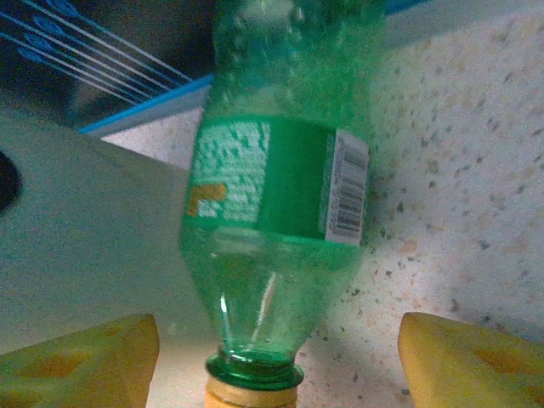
Distance the end effector must still advance to come level with the green bottle at pixel (280, 187)? Give it in centimetres. Digits only. Answer: 1.3
Where's the peach utensil holder at pixel (76, 229) relative to the claw, left or right? Answer: left
For the fingers to point straight at the green bottle at pixel (280, 187), how much horizontal and vertical travel is needed? Give it in centimetres. Digits only. Count left and up as positive. Answer: [-0.1, +3.8]
Distance the end effector must still advance to come level with the peach utensil holder at pixel (76, 229)? Give it in centimetres. Digits only. Answer: 2.7
